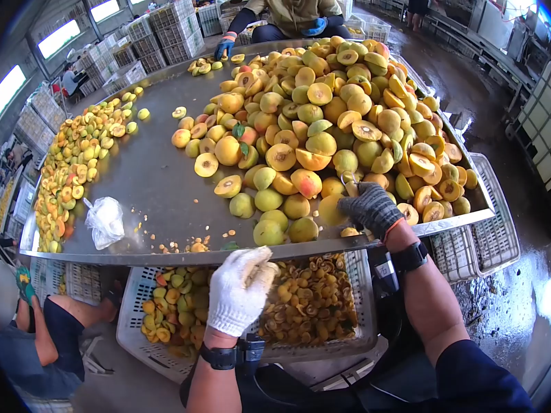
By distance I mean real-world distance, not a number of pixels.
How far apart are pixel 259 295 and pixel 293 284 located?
38.9 cm

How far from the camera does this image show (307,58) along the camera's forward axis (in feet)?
1.637

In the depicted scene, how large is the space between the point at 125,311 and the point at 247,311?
0.603m

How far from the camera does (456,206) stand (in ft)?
1.359

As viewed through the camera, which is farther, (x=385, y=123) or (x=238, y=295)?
(x=385, y=123)

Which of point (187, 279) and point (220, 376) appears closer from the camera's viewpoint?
point (220, 376)

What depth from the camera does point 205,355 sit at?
0.236m

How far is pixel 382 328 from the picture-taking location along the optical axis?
430 millimetres

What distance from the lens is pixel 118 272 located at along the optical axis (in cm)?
77.5

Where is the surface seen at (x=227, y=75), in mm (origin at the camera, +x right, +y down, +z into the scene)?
(-237, -629, 863)

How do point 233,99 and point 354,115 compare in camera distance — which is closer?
point 354,115

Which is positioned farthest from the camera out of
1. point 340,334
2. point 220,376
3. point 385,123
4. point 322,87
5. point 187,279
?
point 187,279

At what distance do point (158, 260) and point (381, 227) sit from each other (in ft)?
1.433

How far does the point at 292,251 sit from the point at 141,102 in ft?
3.507

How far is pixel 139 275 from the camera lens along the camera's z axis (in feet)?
1.980

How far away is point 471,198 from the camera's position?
1.379 ft

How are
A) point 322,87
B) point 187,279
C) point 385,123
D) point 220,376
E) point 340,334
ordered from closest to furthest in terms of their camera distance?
point 220,376
point 385,123
point 322,87
point 340,334
point 187,279

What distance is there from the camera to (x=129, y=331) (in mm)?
525

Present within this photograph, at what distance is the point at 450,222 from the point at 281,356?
538 mm

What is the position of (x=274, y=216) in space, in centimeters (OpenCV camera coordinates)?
(-0.3, 2.1, 43.6)

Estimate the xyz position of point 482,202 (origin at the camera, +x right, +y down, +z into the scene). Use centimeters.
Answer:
(61.4, -1.6, 40.0)

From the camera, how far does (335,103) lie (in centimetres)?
43.4

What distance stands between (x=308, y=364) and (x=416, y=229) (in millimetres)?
635
